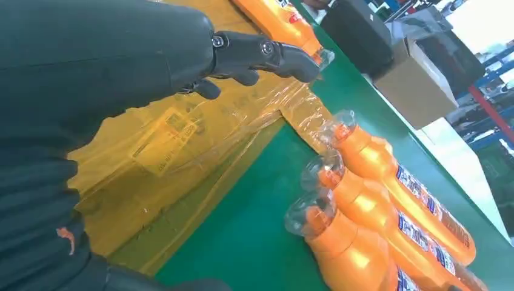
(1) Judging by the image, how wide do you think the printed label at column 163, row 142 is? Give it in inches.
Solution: 1.3in
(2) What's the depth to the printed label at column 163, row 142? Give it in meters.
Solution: 0.246m
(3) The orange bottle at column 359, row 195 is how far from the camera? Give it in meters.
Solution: 0.299m
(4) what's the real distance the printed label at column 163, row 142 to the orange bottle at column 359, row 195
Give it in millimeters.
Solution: 222mm
